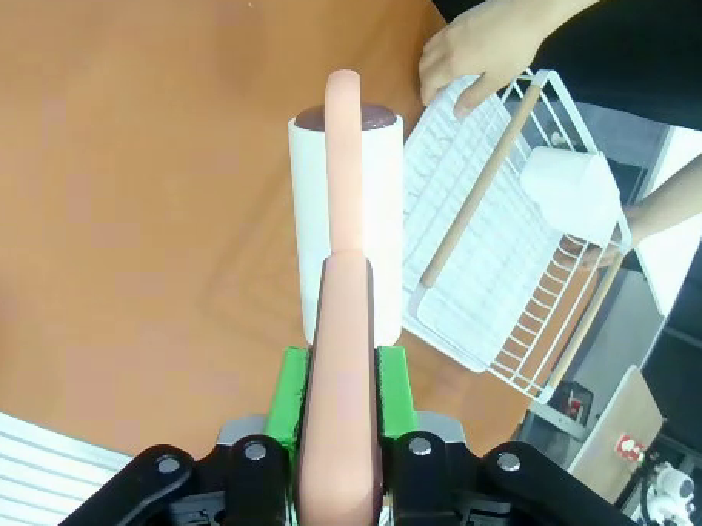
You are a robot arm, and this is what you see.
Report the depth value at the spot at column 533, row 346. The spot at column 533, row 346 sits about 1020 millimeters away.
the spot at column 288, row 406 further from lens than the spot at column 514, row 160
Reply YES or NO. NO.
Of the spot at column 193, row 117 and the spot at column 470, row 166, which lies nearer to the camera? Looks like the spot at column 193, row 117.
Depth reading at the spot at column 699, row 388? Looks like 3978 millimeters.
